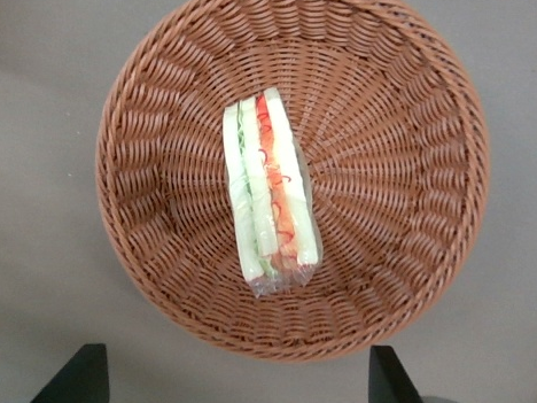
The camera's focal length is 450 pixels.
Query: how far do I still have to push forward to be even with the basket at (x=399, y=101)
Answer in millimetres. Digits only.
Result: 215
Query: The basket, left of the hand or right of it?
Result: right
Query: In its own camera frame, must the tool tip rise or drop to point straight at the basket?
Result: up
